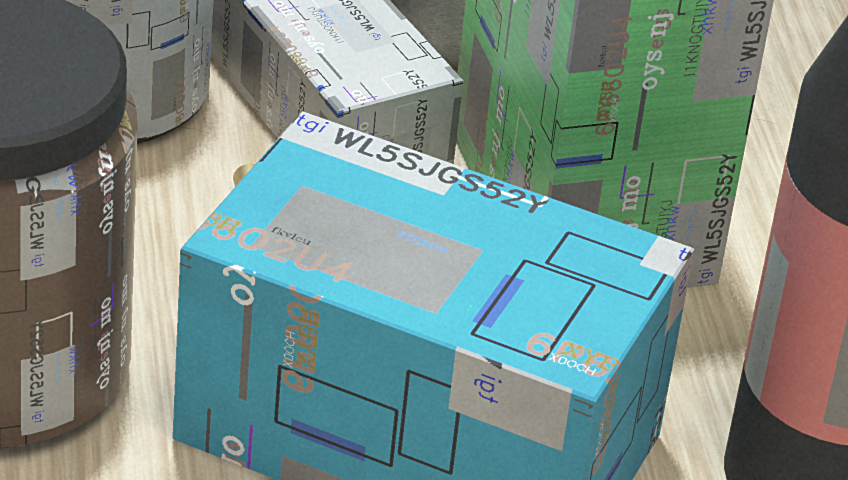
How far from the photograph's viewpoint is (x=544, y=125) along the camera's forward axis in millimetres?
880

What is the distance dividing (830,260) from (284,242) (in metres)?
0.15

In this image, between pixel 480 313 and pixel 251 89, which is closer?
pixel 480 313

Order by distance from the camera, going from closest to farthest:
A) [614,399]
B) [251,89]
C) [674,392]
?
[614,399]
[674,392]
[251,89]

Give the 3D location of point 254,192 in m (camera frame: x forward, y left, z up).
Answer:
(0.823, 0.049, 0.014)

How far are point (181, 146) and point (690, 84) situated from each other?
0.19m

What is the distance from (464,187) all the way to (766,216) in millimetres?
161

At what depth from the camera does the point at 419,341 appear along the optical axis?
78.2 centimetres

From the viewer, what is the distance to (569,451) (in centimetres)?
78.0

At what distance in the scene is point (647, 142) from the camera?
2.883ft

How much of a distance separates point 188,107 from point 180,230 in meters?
0.06

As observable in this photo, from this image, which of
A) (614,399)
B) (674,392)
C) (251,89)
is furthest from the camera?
(251,89)

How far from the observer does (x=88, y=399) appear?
83.7 cm

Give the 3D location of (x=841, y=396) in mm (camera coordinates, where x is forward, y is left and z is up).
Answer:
(801, -117, -44)

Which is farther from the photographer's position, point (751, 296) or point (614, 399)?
point (751, 296)

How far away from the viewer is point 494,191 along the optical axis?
833 millimetres

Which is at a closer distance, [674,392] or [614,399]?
[614,399]

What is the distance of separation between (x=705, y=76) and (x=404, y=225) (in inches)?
4.49

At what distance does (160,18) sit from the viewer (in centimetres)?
92.6

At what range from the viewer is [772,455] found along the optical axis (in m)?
0.83

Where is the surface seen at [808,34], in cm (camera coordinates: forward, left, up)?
(104.4, -14.0, 7.5)

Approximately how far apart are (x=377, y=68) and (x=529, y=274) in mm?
156

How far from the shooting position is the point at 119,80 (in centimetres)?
79.3
